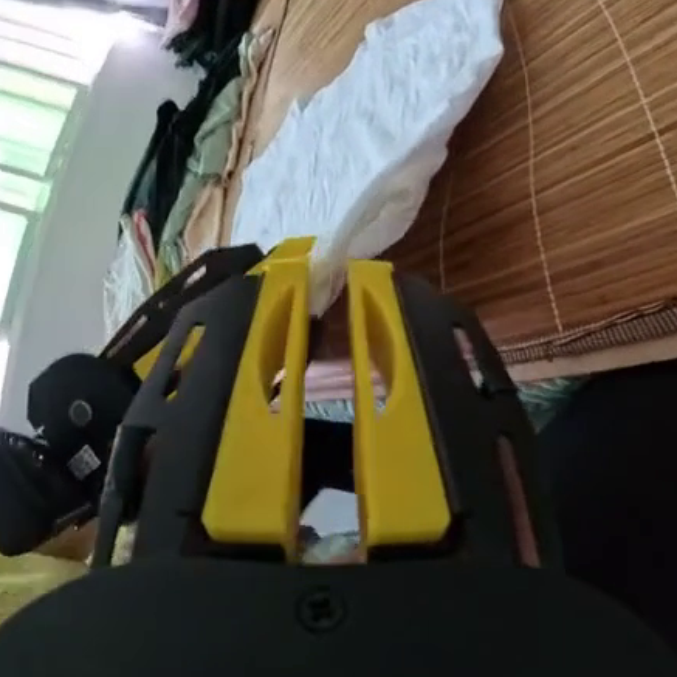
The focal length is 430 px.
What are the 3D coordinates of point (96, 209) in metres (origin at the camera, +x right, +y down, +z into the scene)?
(-1.554, -0.789, 2.443)

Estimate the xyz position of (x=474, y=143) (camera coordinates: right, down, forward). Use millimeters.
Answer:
(110, -153, 313)

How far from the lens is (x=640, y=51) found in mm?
193

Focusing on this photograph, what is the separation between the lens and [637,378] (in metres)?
0.201

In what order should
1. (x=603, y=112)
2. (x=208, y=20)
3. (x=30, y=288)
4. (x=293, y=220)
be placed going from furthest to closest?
(x=30, y=288), (x=208, y=20), (x=293, y=220), (x=603, y=112)

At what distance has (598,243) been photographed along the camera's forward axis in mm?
210

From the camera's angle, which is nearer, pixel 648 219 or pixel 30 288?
pixel 648 219

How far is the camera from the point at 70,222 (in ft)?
7.779

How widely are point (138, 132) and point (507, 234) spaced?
3.030 metres

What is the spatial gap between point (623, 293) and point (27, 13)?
3920 millimetres

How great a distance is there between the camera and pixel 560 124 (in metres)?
0.244

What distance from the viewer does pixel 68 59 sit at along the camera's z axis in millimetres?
2359

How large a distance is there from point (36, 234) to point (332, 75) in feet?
8.266

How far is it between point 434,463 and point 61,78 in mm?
3526

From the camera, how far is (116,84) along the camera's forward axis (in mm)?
2492

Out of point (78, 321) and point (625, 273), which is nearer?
point (625, 273)

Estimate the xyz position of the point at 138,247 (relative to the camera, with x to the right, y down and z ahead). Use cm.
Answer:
(-61.3, -26.9, 122.6)

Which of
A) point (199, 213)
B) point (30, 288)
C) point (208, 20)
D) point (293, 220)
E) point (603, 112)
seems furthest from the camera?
point (30, 288)

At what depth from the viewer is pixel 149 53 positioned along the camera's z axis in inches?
101.83

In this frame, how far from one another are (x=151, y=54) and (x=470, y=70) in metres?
3.294

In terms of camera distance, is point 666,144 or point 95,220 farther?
point 95,220

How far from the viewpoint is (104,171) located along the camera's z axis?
2463 millimetres
